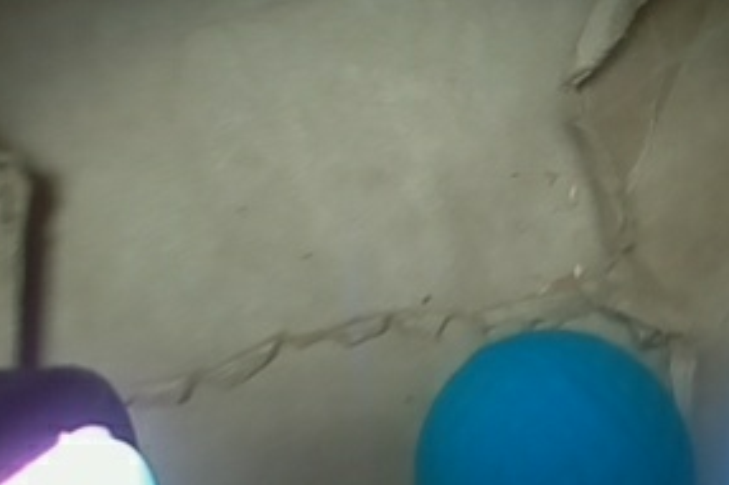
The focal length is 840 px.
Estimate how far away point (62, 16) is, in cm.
14.9
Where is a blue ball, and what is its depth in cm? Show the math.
Pixel: (552, 455)
Endpoints: (417, 479), (692, 479)
Span in the image = 692 - 417 = 275 px
True span: about 3.9 cm
Distance = focal length * true span / span in the image = 840 * 3.9 / 275 = 11.9 cm
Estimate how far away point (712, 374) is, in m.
0.14
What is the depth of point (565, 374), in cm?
12.0
